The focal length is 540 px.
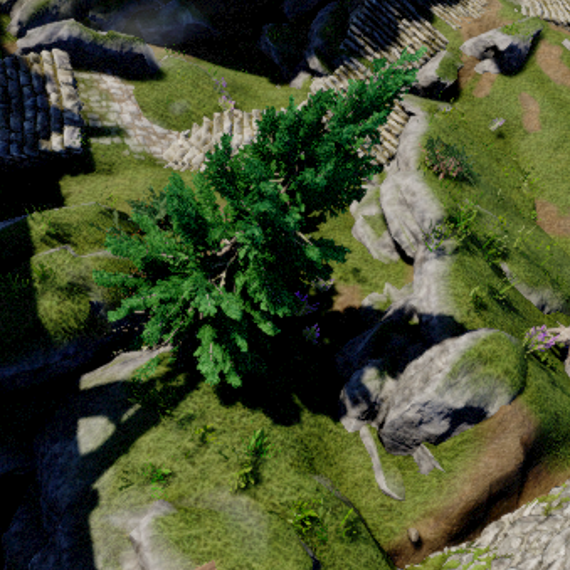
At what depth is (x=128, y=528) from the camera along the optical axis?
1013 cm

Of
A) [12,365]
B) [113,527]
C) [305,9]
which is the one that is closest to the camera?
[113,527]

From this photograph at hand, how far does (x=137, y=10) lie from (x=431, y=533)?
21342 millimetres

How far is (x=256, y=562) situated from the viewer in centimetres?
942

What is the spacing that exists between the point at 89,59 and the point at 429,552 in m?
16.5

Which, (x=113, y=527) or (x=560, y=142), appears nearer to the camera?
(x=113, y=527)

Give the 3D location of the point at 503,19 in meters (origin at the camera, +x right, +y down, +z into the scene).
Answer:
(9.62, -11.71, 21.45)

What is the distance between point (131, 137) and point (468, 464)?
12.8 m

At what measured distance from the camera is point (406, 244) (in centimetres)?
1406

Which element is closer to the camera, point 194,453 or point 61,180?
point 194,453

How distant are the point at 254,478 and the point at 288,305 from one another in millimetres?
3352

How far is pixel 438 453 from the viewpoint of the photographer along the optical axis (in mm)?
10844

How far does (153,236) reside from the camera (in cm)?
1146

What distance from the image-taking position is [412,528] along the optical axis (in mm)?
10553

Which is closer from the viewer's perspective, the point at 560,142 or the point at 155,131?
the point at 155,131

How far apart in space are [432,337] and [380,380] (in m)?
1.43

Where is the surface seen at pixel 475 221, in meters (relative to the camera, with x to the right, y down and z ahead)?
(5.36, -1.82, 14.47)

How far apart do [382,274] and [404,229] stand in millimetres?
1368

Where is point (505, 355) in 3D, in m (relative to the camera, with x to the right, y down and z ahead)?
(4.46, 1.39, 10.62)

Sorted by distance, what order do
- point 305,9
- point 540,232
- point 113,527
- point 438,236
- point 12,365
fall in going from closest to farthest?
point 113,527 < point 12,365 < point 438,236 < point 540,232 < point 305,9

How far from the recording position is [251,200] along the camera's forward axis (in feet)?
29.4

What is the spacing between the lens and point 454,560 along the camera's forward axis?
9996 millimetres

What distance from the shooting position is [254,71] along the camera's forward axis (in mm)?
22230
